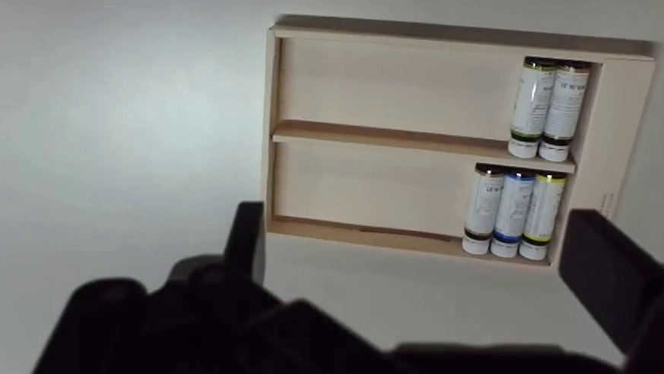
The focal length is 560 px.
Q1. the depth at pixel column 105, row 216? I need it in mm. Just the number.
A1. 521

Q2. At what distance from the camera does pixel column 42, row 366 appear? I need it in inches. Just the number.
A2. 3.5

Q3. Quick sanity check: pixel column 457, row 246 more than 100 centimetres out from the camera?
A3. no

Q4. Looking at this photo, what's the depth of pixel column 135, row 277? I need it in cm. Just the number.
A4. 54.6

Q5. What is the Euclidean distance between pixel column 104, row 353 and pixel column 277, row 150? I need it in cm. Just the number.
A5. 39.4

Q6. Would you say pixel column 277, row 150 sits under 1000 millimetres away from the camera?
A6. yes

